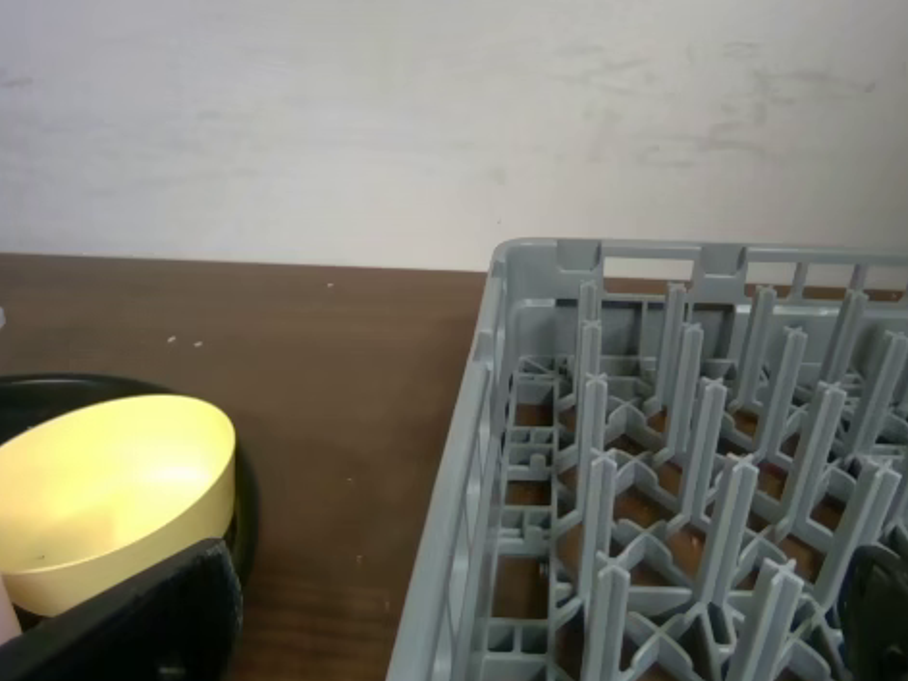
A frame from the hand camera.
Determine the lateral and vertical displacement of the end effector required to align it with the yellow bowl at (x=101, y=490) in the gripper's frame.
0.236 metres to the left / 0.141 metres down

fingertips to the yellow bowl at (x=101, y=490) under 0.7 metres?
yes

